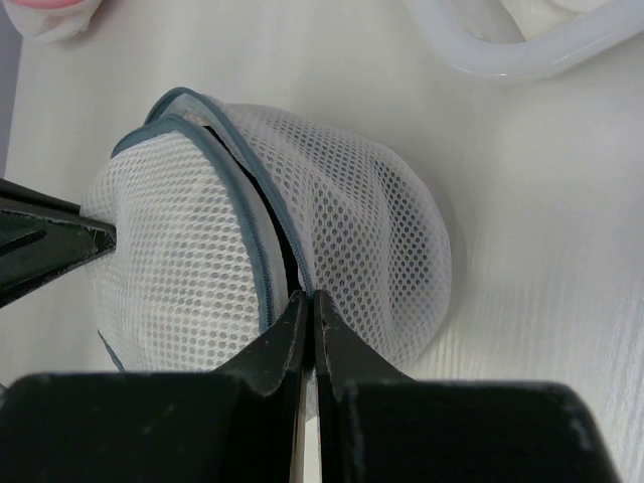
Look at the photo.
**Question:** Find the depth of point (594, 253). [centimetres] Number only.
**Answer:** 20.5

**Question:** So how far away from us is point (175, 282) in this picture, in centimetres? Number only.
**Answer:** 15.9

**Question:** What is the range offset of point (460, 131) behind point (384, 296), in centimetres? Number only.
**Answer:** 6.1

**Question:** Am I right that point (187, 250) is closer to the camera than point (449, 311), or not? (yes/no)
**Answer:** yes

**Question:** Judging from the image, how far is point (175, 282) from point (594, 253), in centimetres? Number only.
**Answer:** 20.8

